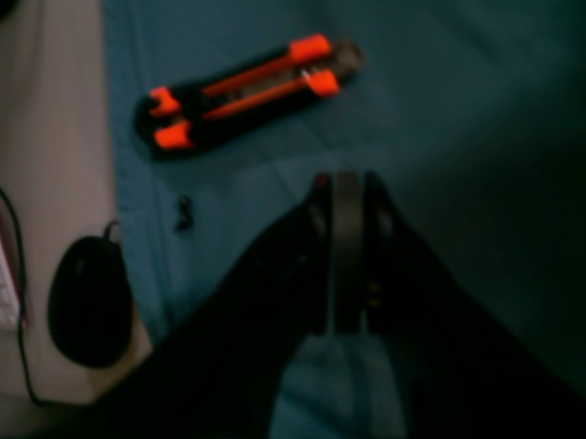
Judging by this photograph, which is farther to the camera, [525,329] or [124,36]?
[124,36]

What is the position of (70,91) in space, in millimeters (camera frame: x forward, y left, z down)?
(335, 178, -104)

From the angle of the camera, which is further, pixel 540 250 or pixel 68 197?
pixel 68 197

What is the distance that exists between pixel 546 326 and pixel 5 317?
47.0 centimetres

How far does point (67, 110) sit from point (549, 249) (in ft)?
1.201

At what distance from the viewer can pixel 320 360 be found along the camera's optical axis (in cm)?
22.2

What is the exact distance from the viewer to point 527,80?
0.155 m

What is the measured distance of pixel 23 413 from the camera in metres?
0.420

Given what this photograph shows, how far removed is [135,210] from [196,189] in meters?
0.052

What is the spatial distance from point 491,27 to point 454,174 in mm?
68

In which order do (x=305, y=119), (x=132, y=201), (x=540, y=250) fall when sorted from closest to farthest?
(x=540, y=250) < (x=305, y=119) < (x=132, y=201)

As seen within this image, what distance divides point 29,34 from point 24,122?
75 millimetres

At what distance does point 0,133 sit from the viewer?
1.318ft

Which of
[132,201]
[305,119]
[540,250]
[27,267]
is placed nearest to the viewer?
[540,250]

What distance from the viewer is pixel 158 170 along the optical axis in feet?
0.942

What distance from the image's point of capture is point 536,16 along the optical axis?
0.499 feet

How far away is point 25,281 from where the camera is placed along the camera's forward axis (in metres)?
0.394

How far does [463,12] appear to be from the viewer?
0.555 feet

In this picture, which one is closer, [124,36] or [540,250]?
[540,250]

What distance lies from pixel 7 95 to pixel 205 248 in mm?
272

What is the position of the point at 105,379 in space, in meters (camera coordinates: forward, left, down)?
(0.335, 0.156, 0.136)

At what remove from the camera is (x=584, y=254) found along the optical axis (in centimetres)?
14.5

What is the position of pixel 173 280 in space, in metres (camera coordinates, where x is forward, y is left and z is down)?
(0.285, 0.085, 0.045)
